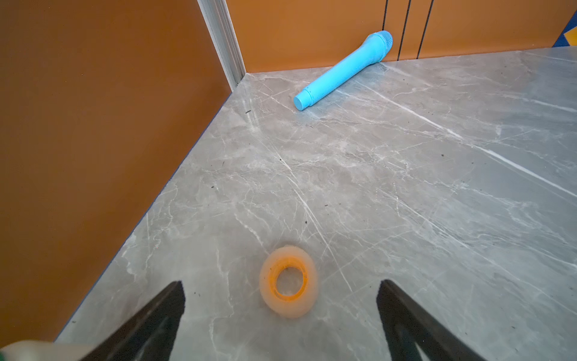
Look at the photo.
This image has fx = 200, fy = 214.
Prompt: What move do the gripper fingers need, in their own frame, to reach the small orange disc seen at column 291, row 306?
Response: You'd move 0.4 in right, 2.8 in down and 1.6 in forward.

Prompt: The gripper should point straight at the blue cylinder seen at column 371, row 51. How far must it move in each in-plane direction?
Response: About 6.8 in right and 4.5 in up.

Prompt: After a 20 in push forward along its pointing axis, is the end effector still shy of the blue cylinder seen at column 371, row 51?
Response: No

